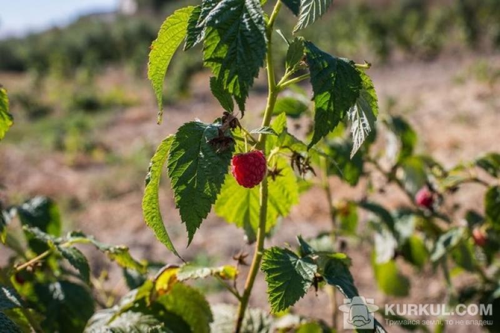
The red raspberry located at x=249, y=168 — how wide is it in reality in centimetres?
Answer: 2.0 centimeters.
